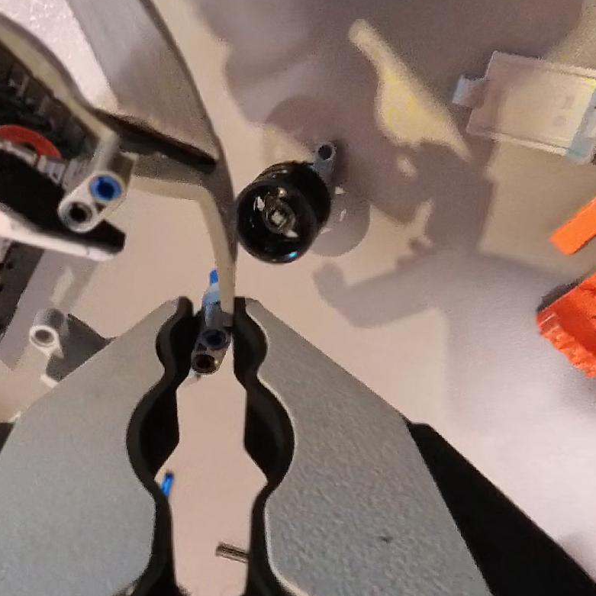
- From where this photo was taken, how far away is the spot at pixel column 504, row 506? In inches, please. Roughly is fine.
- It's roughly 3 in from the lens.
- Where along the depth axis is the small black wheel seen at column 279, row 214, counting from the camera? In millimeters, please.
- The depth is 221 mm.
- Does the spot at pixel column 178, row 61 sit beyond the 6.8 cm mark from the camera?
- yes
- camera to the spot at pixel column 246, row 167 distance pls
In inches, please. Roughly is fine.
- Roughly 10 in from the viewpoint.
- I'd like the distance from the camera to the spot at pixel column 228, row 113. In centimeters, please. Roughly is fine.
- It's about 25 cm away.
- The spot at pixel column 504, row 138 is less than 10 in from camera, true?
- yes
